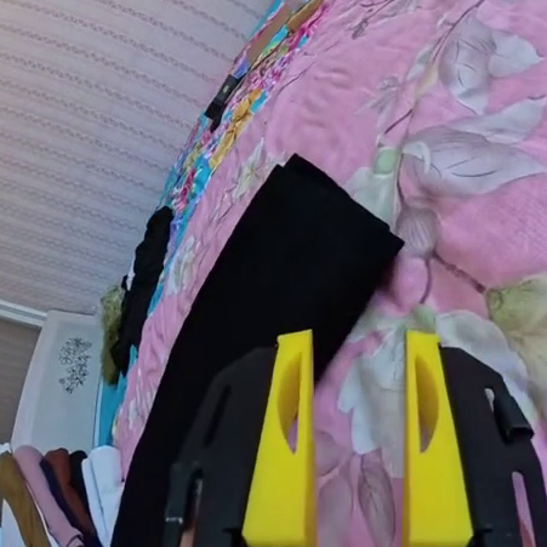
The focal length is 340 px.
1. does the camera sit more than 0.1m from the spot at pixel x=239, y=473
No
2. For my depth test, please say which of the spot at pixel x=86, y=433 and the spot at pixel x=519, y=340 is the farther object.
The spot at pixel x=86, y=433
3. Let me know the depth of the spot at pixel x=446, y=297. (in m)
About 0.131m
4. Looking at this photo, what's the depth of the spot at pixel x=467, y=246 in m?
About 0.129m
